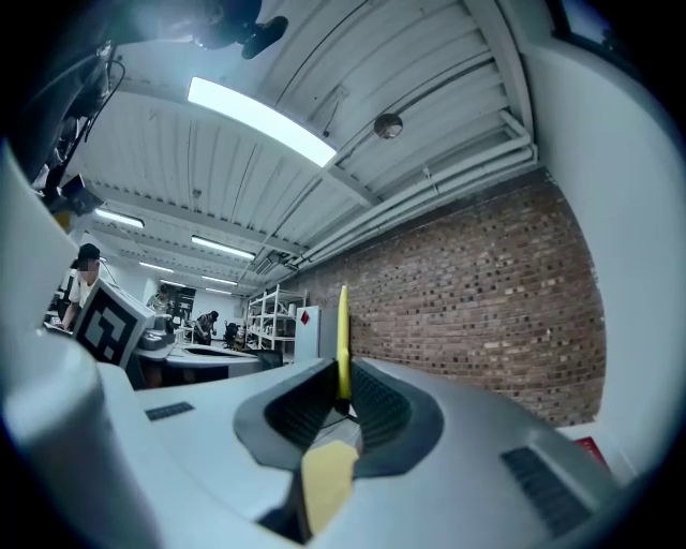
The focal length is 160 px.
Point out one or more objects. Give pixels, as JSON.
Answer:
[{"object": "yellow knife", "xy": [343, 338]}]

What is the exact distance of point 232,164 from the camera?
4.377 ft

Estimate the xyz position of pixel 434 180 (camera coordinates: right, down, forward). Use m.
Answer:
(0.787, -0.849, 1.199)

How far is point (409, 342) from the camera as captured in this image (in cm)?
149.4

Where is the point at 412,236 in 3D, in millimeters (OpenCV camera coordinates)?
(762, -461, 1740)

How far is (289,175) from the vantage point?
61.93 inches

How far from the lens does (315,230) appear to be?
8.587ft

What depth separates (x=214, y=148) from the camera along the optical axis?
1.104 metres

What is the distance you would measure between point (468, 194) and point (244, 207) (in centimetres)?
279.5

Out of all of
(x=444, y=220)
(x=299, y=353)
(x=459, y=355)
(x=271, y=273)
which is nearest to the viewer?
(x=459, y=355)

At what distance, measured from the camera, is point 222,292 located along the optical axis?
429.2 cm

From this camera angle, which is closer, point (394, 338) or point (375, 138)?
point (375, 138)

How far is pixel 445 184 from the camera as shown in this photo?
4.005 ft

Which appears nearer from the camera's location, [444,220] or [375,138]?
[375,138]

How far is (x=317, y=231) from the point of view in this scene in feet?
8.699

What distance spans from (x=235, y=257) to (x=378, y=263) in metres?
3.531

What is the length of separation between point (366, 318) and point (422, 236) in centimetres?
118.0

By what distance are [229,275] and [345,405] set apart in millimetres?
5350
